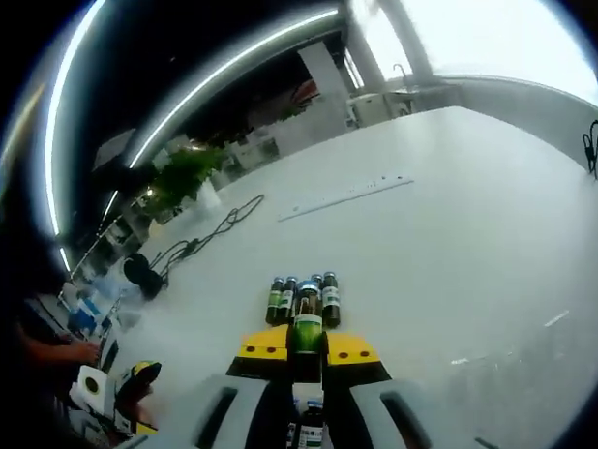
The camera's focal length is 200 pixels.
### Is pixel (213, 229) in front of the medicine bottle at (307, 333), as seen from the camera? Answer yes or no.
No.

### distance camera pixel (314, 133)
Tell me briefly.
I'd estimate 1.129 metres.

### Could you work out the distance between pixel (191, 321) and the medicine bottle at (307, 333)? Tell me briefly.
About 0.324 metres, straight-line.

### Could you check if pixel (378, 148) is closer to the camera than 1 metre? Answer yes or no.
Yes.

### I want to know how far pixel (397, 336) is from the camera. Tell me briefly.
Somewhere near 0.155 metres.

### does pixel (395, 97) sit closer to the lens than pixel (267, 374) does
Answer yes or no.
No.

### What's the z-distance of pixel (191, 321) from the camera? Tell me briefly.
Roughly 0.314 metres from the viewpoint.

